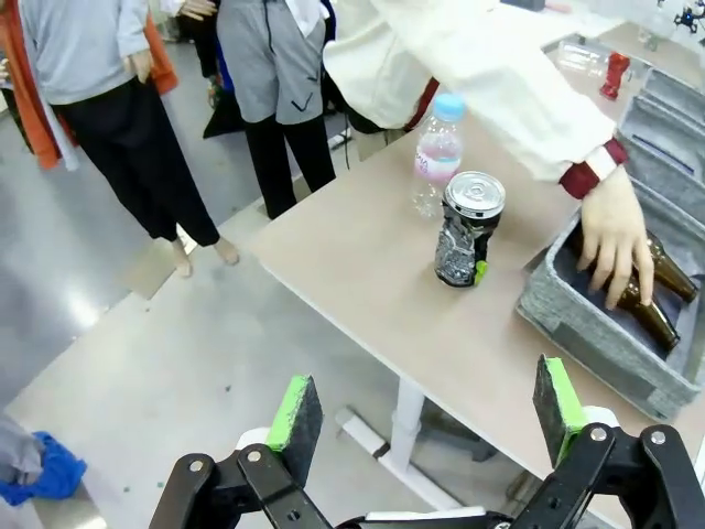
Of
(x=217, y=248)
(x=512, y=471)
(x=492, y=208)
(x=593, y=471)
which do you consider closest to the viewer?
(x=593, y=471)

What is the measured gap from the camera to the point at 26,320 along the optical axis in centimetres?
150.8

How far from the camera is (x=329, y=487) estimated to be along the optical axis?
103.8 cm

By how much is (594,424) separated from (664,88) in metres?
1.182

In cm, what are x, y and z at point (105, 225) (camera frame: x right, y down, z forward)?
(-135.5, -24.8, 188.6)

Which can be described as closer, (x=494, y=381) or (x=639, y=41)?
(x=494, y=381)

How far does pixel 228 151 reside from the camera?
7.639 ft

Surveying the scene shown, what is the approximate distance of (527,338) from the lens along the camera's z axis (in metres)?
0.397

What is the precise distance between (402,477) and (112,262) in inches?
63.17

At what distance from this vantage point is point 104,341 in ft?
4.630

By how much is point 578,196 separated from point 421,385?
0.869 ft

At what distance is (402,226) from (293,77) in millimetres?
934

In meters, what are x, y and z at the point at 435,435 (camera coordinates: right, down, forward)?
(0.242, 0.483, 1.087)

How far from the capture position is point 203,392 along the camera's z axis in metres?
1.257

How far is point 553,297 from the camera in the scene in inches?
14.16

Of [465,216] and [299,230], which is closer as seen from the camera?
[465,216]

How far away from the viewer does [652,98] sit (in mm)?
635

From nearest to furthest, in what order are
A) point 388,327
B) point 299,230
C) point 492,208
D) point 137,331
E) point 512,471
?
point 492,208 → point 388,327 → point 299,230 → point 512,471 → point 137,331

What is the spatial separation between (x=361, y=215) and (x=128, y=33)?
0.840 meters

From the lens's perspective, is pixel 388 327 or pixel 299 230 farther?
pixel 299 230

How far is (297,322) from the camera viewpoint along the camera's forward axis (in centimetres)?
142.3

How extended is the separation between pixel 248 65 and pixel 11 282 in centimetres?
184.2

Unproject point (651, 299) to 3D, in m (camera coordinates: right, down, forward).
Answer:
(0.343, 0.033, 0.369)
